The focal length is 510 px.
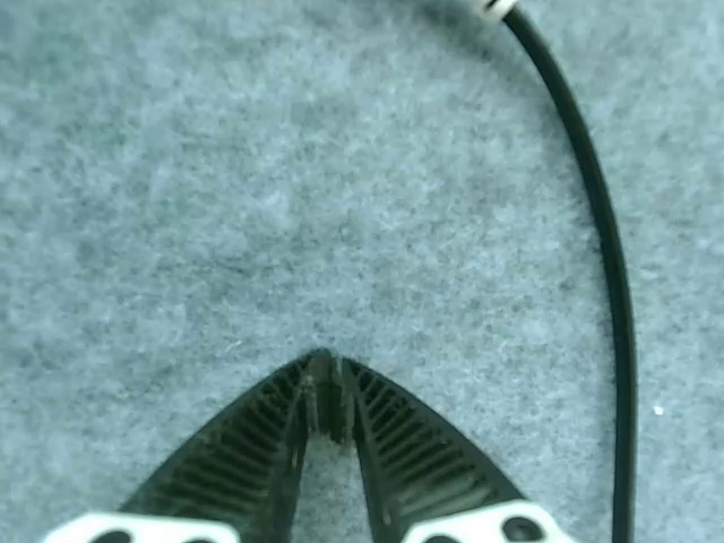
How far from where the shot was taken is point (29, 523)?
0.388 feet

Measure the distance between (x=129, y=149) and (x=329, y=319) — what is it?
5.5 centimetres

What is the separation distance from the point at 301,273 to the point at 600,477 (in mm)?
88

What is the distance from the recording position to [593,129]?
4.36 inches

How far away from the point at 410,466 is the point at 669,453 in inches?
3.00

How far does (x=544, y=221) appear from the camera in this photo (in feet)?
0.373

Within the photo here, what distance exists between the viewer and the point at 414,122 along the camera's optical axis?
109 mm

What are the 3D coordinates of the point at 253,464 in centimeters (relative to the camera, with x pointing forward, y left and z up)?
(8.5, 2.0, -3.2)

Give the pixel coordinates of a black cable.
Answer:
(612, 259)

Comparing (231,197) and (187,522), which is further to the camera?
(231,197)

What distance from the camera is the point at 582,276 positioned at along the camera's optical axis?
0.381 ft

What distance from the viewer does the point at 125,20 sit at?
0.338 feet

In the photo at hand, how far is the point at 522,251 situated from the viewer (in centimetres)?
11.5

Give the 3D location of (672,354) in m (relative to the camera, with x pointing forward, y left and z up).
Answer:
(0.120, -0.070, -0.019)

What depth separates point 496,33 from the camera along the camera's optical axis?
0.351 feet

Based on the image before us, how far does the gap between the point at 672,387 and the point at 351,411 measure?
0.256 feet

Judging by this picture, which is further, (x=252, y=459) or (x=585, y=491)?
(x=585, y=491)
